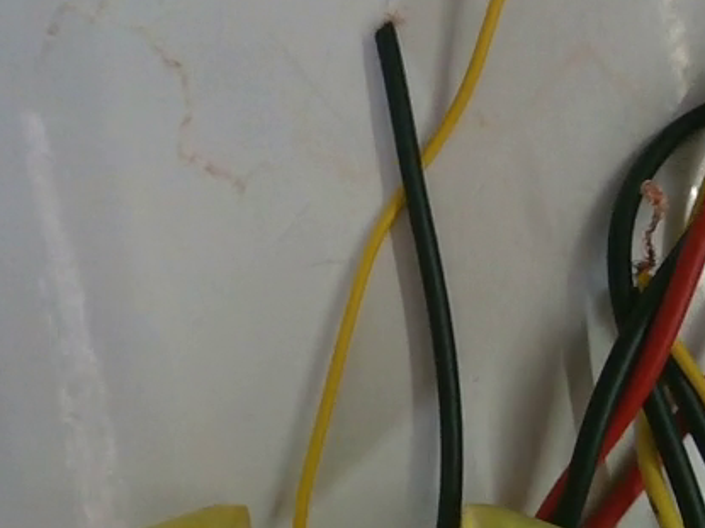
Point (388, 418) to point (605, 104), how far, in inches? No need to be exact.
about 2 in
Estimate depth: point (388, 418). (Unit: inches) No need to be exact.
about 4 in
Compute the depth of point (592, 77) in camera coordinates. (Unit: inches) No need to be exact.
about 4 in
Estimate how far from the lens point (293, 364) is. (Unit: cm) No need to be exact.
about 10 cm
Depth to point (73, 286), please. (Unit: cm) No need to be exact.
about 10 cm
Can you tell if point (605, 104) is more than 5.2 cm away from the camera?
yes
